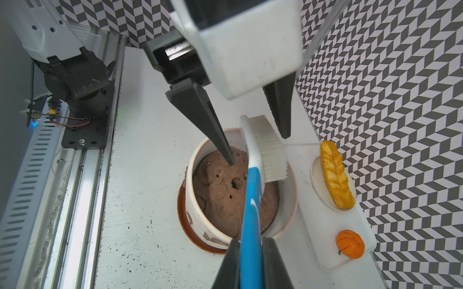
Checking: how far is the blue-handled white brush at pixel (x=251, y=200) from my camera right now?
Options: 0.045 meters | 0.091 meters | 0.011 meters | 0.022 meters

0.091 meters

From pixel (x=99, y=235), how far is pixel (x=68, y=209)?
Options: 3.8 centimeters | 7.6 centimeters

7.6 centimeters

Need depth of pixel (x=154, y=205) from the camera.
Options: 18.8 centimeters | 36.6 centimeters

36.6 centimeters

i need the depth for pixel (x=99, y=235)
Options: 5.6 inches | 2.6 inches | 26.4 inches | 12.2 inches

12.2 inches

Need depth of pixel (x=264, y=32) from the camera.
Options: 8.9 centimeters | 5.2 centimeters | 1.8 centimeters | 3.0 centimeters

5.2 centimeters

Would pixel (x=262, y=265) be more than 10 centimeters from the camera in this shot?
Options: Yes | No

No

